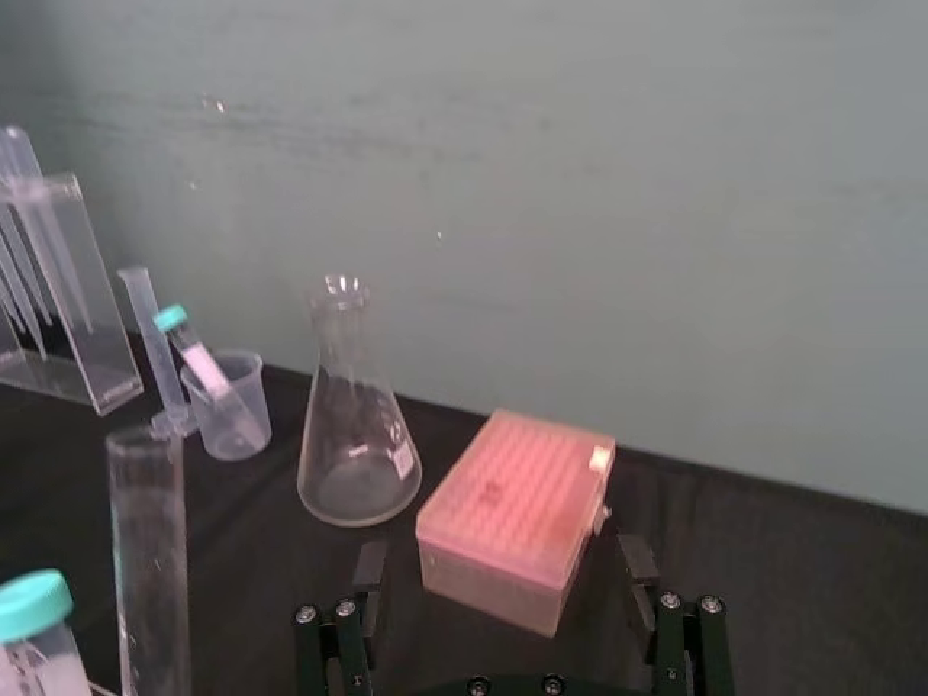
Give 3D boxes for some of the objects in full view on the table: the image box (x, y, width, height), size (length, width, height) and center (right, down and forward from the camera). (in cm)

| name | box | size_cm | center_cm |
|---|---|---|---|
| pink pipette tip box | [416, 410, 199, 227] | [11.6, 8.7, 5.4] | [3.7, 10.2, 34.6] |

